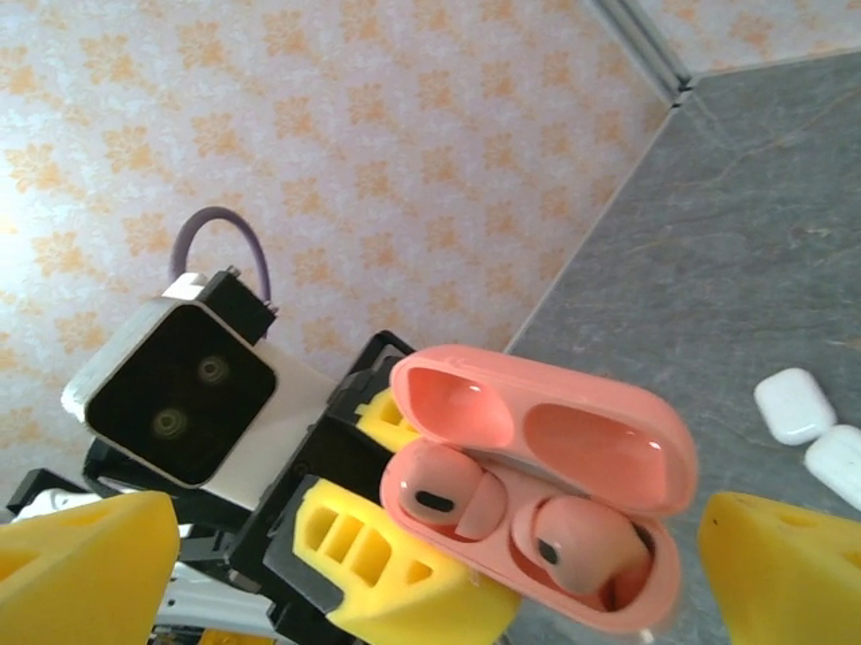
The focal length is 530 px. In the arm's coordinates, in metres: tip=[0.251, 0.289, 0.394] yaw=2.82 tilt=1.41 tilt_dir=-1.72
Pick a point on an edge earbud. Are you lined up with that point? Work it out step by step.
Edge earbud: at (447, 491)
Where the gripper would land if it went straight down: (473, 532)
Gap right in the picture ~ 0.000 m
Gap up in the picture ~ 0.005 m
Picture right, in the arm's axes = (cos(yaw), sin(yaw)) = (cos(2.82), sin(2.82)) = (-0.949, 0.316)
Picture up, in the arm's axes = (-sin(yaw), cos(yaw)) = (-0.316, -0.949)
Move = gap right * picture right + gap up * picture up = 0.000 * (-0.949, 0.316) + 0.005 * (-0.316, -0.949) = (-0.002, -0.005) m
Goal = tip + move = (0.251, 0.289) + (-0.002, -0.005) = (0.249, 0.284) m
Length of the move = sqrt((-0.002)**2 + (-0.005)**2) = 0.005 m
Lined up (within 0.02 m)? 0.005 < 0.02, so yes
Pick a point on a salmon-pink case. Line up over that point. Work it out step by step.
Salmon-pink case: at (557, 430)
Where the gripper would land if it went straight down: (473, 532)
Gap right in the picture ~ 0.022 m
Gap up in the picture ~ 0.009 m
Picture right, in the arm's axes = (cos(yaw), sin(yaw)) = (cos(2.82), sin(2.82)) = (-0.949, 0.316)
Picture up, in the arm's axes = (-sin(yaw), cos(yaw)) = (-0.316, -0.949)
Move = gap right * picture right + gap up * picture up = 0.022 * (-0.949, 0.316) + 0.009 * (-0.316, -0.949) = (-0.024, -0.002) m
Goal = tip + move = (0.251, 0.289) + (-0.024, -0.002) = (0.227, 0.287) m
Length of the move = sqrt((-0.024)**2 + (-0.002)**2) = 0.024 m
Lined up to begin with (within 0.02 m)? 0.024 >= 0.02, so no
